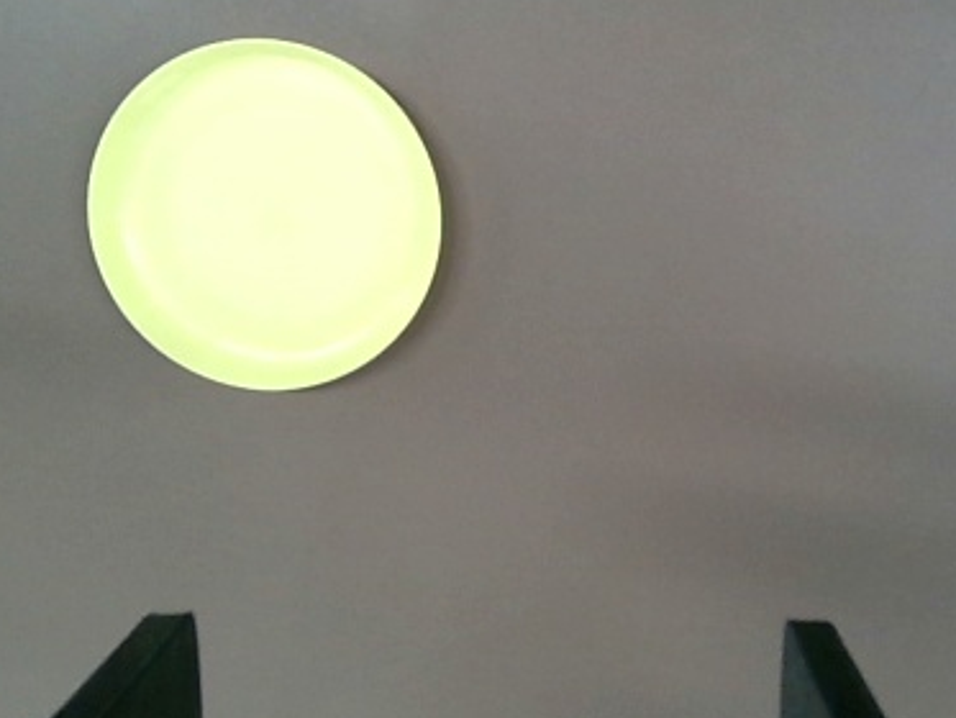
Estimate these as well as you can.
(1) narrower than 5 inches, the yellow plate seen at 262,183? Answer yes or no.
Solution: No.
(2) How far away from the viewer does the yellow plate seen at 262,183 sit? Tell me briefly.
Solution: The distance between the lens and the yellow plate seen at 262,183 is 52.3 centimetres.
